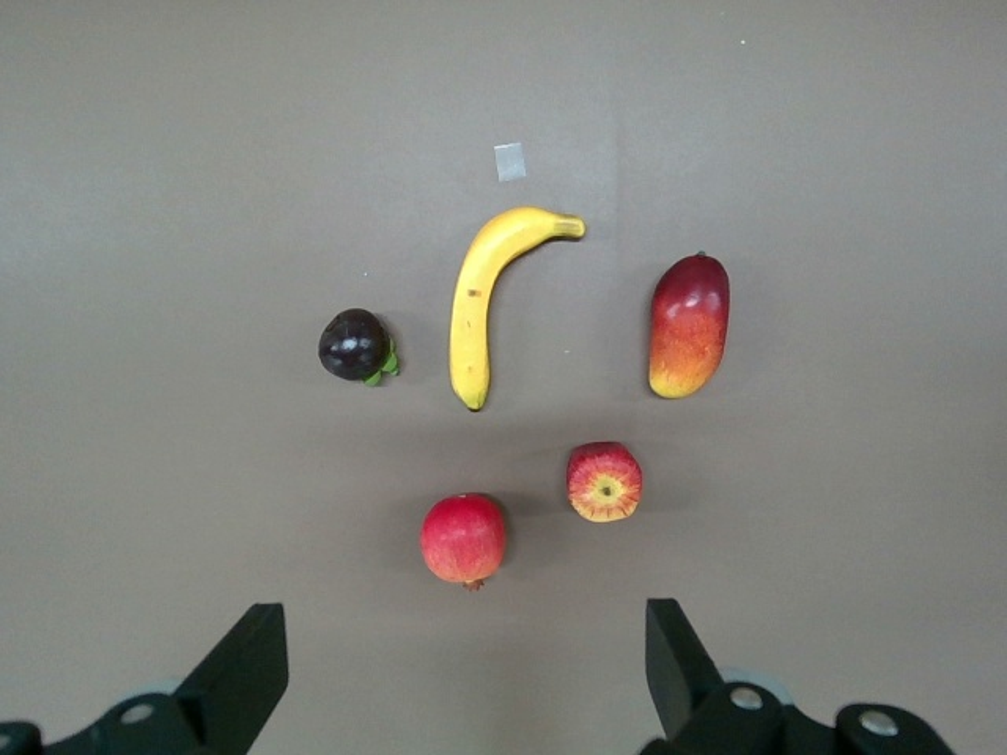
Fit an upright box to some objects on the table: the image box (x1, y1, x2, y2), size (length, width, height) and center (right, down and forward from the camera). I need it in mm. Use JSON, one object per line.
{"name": "yellow banana", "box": [448, 206, 585, 411], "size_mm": [182, 73, 38], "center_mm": [-7, -69, 530]}
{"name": "red pomegranate", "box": [420, 492, 507, 591], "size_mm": [73, 72, 68], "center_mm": [-32, 137, 551]}

